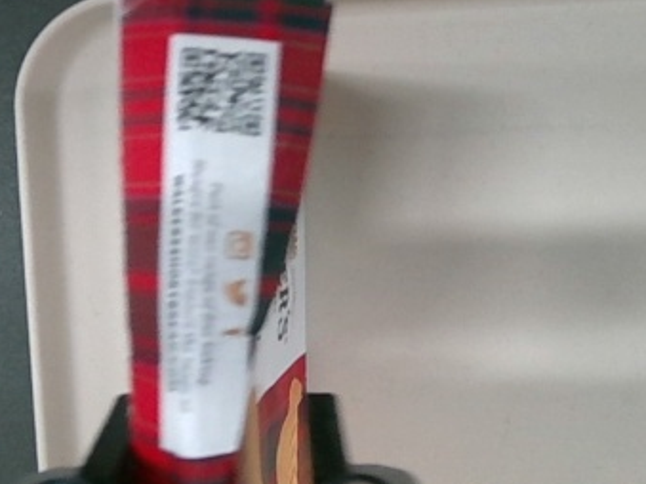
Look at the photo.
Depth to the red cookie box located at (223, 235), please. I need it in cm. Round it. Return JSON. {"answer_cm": 12}
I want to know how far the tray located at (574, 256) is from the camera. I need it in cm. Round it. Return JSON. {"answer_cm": 24}
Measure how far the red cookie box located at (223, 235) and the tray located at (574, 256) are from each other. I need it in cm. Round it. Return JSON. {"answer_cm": 15}
